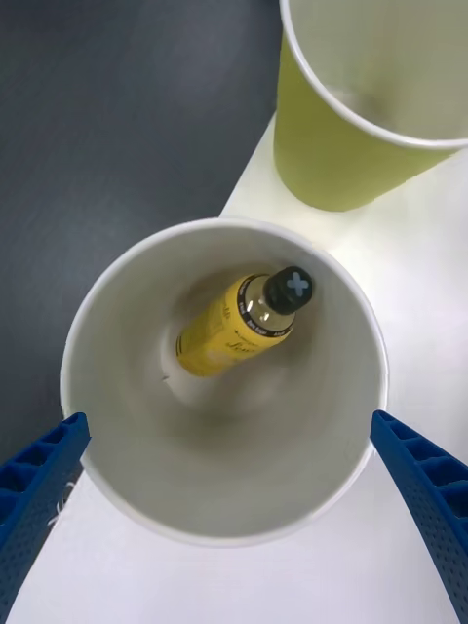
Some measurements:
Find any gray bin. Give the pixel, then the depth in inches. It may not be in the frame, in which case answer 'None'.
(117,468), 10.0 inches
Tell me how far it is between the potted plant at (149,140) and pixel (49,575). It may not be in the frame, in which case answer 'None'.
None
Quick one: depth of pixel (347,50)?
16.3 inches
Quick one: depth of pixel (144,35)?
50.5 inches
